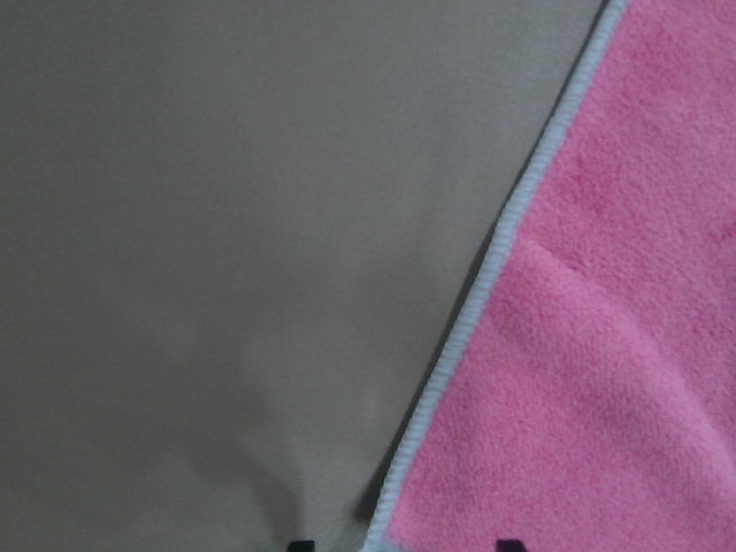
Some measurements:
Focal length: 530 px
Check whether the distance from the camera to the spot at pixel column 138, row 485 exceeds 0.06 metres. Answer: yes
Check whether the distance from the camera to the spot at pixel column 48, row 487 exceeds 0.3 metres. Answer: no
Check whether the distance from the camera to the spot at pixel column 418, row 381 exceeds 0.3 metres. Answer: no
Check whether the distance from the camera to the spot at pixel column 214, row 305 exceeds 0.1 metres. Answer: yes
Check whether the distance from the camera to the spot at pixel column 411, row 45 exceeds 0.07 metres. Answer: yes
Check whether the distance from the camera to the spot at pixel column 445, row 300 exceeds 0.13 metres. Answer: yes
